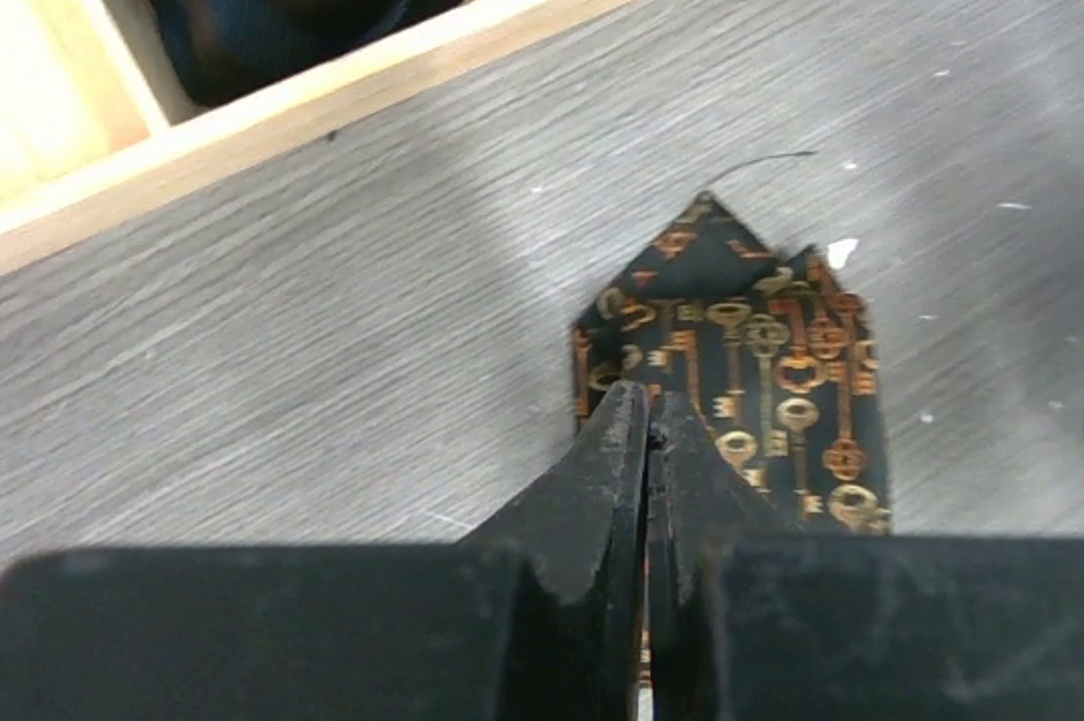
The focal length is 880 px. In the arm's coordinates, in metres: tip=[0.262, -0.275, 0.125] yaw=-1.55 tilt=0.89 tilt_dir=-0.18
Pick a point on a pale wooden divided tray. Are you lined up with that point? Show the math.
Pale wooden divided tray: pixel (5, 130)
Spot straight below the gripper: (558, 357)
Gap right in the image ≈ -0.139 m
Gap up in the image ≈ 0.060 m
Image right, in the arm's axes = (cos(yaw), sin(yaw)) = (cos(-1.55), sin(-1.55)) = (0.021, -1.000)
Image up, in the arm's axes = (-sin(yaw), cos(yaw)) = (1.000, 0.021)
Move = gap right × image right + gap up × image up = -0.139 × (0.021, -1.000) + 0.060 × (1.000, 0.021) = (0.057, 0.140) m
Target = tip + move = (0.262, -0.275) + (0.057, 0.140) = (0.319, -0.135) m
Distance to move = √(0.057² + 0.140²) = 0.151 m
Lined up (within 0.02 m)? 0.151 ≥ 0.02, so no
